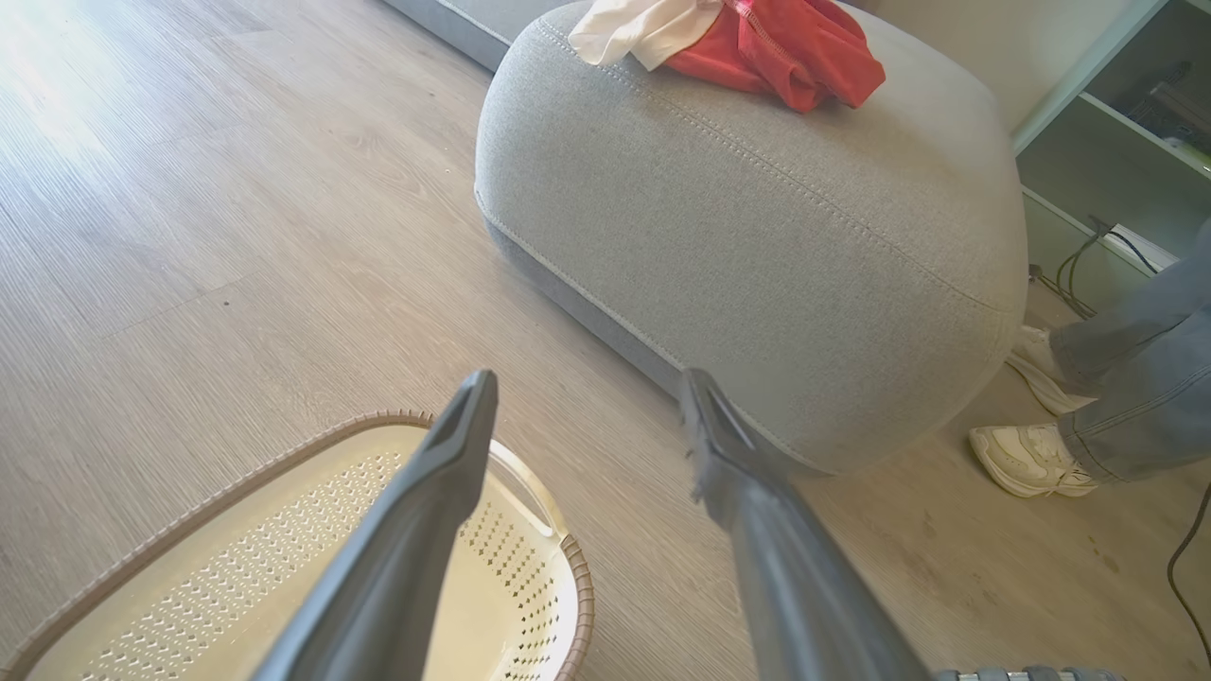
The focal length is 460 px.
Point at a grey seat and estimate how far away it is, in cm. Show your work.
Pixel: (757, 237)
Opposite edges: (505, 56), (1014, 338)
Span in pixels = √((1014 − 505)² + (338 − 56)²) = 582 px
True span ≈ 53.0 cm
Distance = focal length × true span / span in pixels = 460 × 53.0 / 582 = 41.9 cm
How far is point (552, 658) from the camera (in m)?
0.299
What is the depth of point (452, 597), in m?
0.399
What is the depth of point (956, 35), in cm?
139.6
